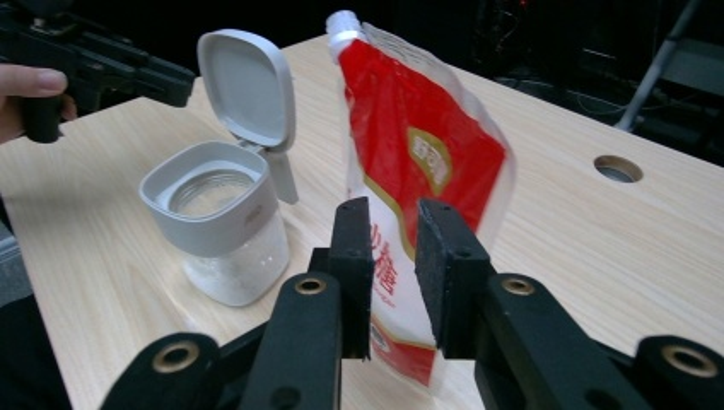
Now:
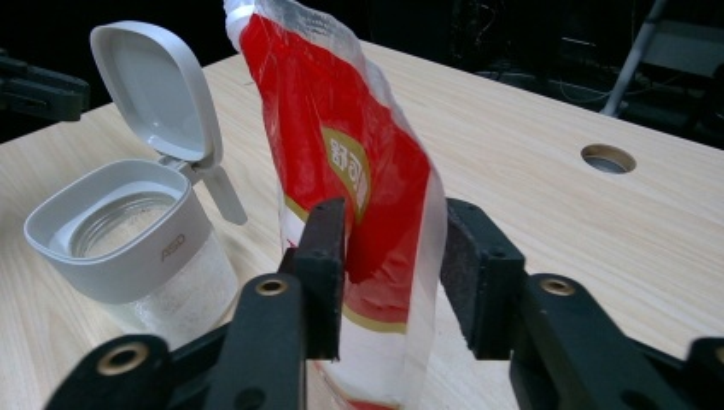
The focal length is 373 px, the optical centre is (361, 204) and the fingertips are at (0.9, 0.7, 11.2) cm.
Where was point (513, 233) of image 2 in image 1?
[529, 228]
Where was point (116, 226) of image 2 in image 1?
[198, 195]
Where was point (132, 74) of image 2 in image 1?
[226, 71]
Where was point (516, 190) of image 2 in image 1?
[533, 191]
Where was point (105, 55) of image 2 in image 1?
[206, 55]
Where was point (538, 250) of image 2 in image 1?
[550, 243]
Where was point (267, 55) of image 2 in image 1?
[364, 71]
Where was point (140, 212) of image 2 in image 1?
[218, 186]
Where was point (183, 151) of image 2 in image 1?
[258, 137]
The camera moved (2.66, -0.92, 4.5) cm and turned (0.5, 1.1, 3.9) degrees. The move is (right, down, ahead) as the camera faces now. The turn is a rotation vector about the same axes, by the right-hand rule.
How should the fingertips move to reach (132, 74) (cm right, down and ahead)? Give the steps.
In image 1: (226, 71)
Lens distortion: small
Corrected for the turn = (226, 71) rotated by (-0.5, -1.1, -3.9) degrees = (210, 83)
Shift in x = 210 - 132 = 78 px
Pixels from centre = 210 - 361 = -151 px
Depth = (focal length * move right - pixels from centre * move ahead) / shift = (373 * 2.66 - (-151) * 4.5) / 78 = (992.18 - (-679.5)) / 78 = 1671.68 / 78 = 21.4 cm
Right of the camera ~ -13.3 cm
Down from the camera ~ -7.6 cm
Offset = (right, down, depth) - fingertips = (-13.3, -7.6, 21.4) - (0.9, 0.7, 11.2) = (-14.2, -8.3, 10.2) cm
Between the fingers? no
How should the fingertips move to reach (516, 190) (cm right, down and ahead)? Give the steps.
In image 1: (533, 191)
Lens distortion: small
Corrected for the turn = (533, 191) rotated by (-0.5, -1.1, -3.9) degrees = (523, 183)
Shift in x = 523 - 516 = 7 px, too small to triangulate
Depth ~ 34.3 cm
Right of the camera = (x - centre x) * depth / focal length = (516 - 361) * 34.3 / 373 = 14.3 cm
Down from the camera = (y - centre y) * depth / focal length = (190 - 204) * 34.3 / 373 = -1.3 cm
Offset = (right, down, depth) - fingertips = (14.3, -1.3, 34.3) - (0.9, 0.7, 11.2) = (13.4, -2.0, 23.1) cm
Between the fingers? no
